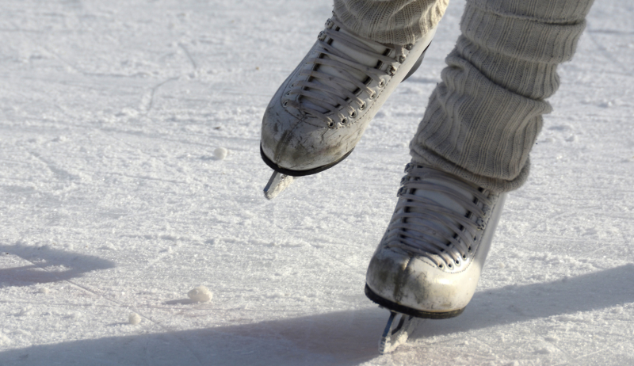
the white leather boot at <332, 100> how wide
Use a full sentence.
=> The true width of the white leather boot at <332, 100> is 8.8 cm.
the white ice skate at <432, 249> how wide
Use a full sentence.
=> The true width of the white ice skate at <432, 249> is 8.9 cm.
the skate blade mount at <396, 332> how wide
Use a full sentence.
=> The true width of the skate blade mount at <396, 332> is 2.2 cm.
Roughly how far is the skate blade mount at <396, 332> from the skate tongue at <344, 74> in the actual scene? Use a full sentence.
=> The real-world distance between the skate blade mount at <396, 332> and the skate tongue at <344, 74> is approximately 25.1 cm.
